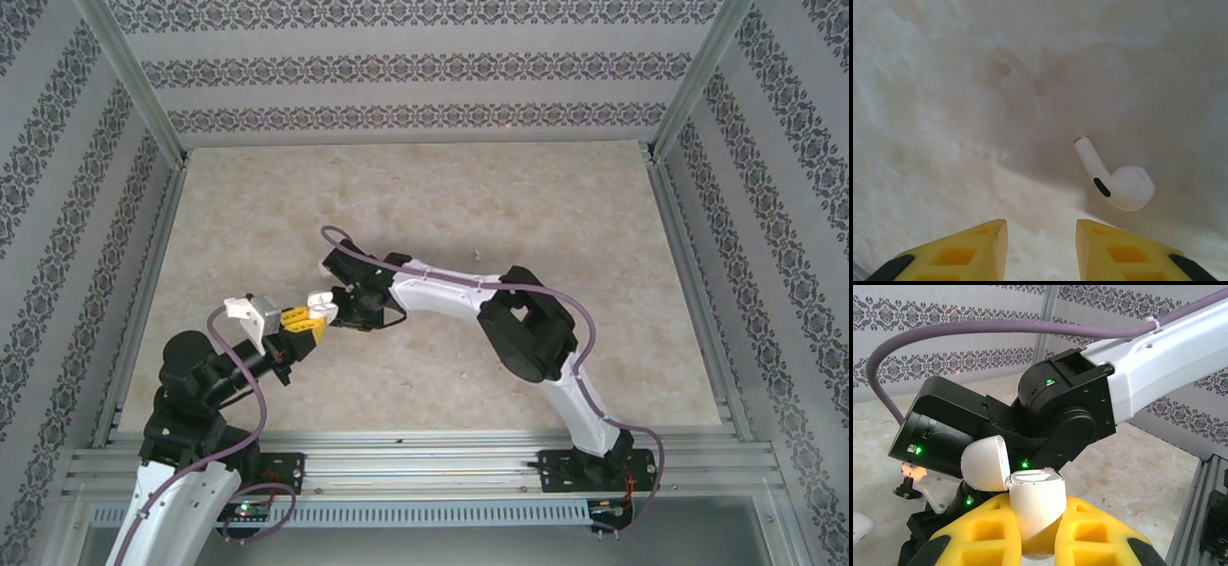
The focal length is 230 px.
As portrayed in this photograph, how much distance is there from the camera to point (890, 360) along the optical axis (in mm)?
589

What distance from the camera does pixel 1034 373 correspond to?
198 millimetres

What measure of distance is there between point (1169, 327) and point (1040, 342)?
2.775 feet

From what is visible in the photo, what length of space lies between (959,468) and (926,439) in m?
0.033

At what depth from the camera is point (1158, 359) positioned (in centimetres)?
17.0

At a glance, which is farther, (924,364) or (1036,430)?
(924,364)

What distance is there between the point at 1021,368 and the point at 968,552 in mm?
966

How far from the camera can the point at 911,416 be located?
15.2cm

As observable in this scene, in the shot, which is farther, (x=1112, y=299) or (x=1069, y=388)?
(x=1112, y=299)

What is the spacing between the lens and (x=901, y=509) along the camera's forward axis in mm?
349

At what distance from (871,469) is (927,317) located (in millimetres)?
421

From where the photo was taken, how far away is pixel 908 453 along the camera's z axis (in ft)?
0.520

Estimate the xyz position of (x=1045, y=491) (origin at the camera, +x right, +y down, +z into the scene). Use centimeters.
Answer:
(0.3, 2.2, 7.9)

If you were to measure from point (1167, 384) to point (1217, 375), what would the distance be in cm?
61.7

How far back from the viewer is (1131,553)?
2.41 inches

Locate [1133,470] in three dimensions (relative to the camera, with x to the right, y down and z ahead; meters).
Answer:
(0.232, 0.104, 0.549)

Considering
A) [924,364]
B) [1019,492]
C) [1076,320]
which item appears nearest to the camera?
[1019,492]

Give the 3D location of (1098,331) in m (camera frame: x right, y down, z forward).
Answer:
(0.044, -0.068, 0.163)

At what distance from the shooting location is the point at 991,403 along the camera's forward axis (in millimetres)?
191

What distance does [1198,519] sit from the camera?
45.8 cm

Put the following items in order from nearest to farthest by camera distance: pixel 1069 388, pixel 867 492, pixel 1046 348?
pixel 1069 388 < pixel 867 492 < pixel 1046 348

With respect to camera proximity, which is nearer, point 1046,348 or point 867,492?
point 867,492

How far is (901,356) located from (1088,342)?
0.621 meters
